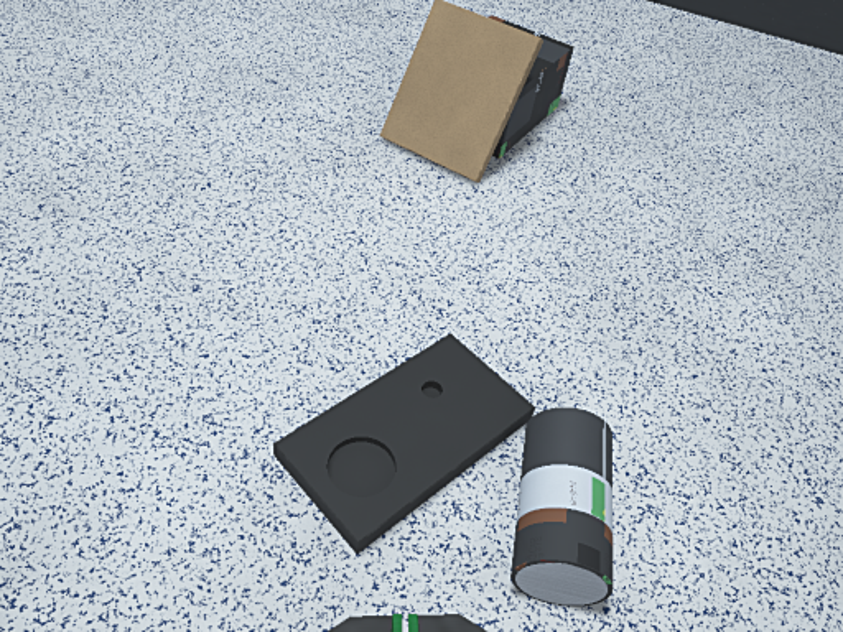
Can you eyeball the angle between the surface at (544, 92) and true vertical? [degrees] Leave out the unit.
0

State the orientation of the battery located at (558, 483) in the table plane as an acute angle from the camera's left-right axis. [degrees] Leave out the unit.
79

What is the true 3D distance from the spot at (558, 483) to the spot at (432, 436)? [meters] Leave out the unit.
0.056

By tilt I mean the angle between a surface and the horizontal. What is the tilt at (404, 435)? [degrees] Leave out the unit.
0

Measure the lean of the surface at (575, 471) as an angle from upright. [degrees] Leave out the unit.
88

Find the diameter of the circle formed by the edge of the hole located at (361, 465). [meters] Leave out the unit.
0.026

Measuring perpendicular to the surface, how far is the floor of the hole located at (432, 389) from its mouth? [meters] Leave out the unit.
0.005

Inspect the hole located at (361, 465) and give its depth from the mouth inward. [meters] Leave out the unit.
0.004

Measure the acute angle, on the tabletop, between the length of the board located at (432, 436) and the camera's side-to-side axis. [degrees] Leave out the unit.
42

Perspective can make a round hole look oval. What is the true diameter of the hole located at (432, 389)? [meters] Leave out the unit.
0.009

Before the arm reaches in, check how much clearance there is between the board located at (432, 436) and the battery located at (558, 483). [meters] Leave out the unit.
0.007

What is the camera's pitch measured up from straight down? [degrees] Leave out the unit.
44

